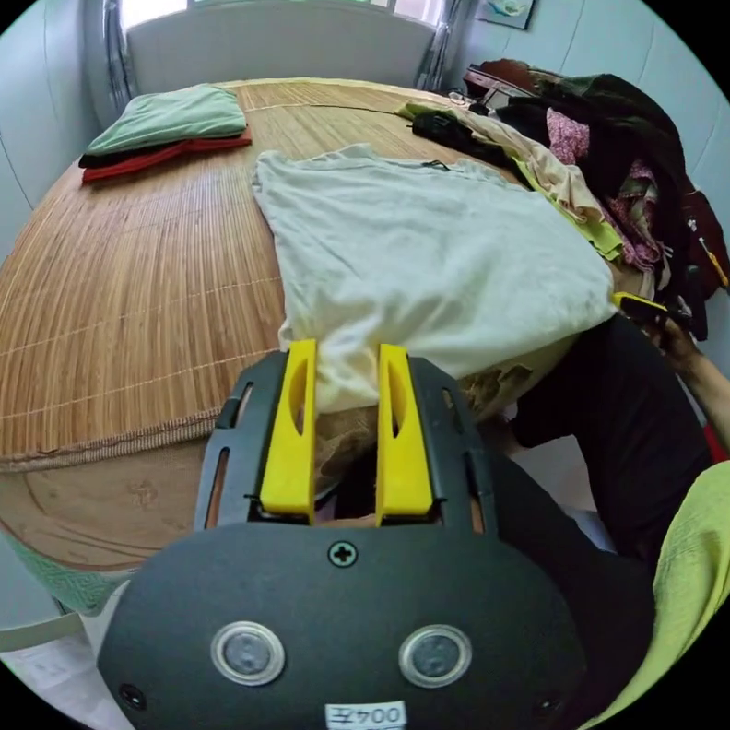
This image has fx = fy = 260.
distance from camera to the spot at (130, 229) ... 18.9 cm.
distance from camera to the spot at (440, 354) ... 18.8 cm.
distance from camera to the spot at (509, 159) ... 50.4 cm.
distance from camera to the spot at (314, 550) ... 4.7 cm.
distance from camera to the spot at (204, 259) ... 19.0 cm.
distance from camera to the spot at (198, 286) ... 17.7 cm.
